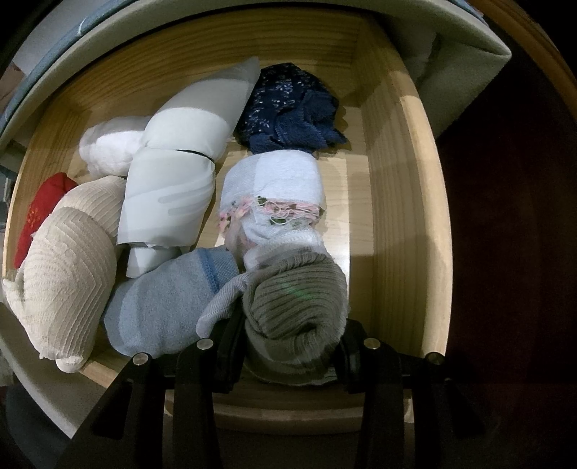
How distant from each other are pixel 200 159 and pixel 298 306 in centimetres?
11.1

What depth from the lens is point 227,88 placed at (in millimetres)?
132

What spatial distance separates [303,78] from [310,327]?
0.618 feet

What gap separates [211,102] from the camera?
4.98 inches

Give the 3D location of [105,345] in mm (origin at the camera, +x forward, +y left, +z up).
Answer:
(140, 165, -91)

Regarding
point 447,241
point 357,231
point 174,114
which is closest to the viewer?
point 447,241

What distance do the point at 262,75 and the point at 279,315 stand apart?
193 millimetres

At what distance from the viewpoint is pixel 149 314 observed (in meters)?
0.105

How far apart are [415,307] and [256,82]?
20.2 centimetres

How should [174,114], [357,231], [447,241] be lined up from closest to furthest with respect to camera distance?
1. [447,241]
2. [174,114]
3. [357,231]

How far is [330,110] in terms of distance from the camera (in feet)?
0.486

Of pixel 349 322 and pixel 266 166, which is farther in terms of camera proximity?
pixel 266 166

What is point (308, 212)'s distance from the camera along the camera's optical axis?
11.8 cm

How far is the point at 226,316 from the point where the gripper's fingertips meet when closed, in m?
0.043

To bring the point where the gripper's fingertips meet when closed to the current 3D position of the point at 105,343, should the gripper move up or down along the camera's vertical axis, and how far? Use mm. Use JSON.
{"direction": "down", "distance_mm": 53}

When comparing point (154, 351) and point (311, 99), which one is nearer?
point (154, 351)

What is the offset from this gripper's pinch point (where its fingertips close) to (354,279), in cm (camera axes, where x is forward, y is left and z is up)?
(2.7, -5.1, 1.2)

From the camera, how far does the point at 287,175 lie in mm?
121

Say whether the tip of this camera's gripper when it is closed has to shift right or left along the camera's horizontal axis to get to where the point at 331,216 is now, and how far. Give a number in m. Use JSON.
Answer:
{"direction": "right", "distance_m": 0.034}

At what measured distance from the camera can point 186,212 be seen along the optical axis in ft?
0.433

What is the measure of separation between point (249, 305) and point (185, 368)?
38 mm

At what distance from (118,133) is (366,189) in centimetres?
21.2

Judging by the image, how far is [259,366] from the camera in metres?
0.086

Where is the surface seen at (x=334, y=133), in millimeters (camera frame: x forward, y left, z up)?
(150, -38, 85)

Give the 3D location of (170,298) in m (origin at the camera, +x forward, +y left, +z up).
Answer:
(0.110, 0.063, -0.029)

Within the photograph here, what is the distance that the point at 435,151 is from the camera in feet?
0.299

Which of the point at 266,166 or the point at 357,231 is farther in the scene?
the point at 357,231
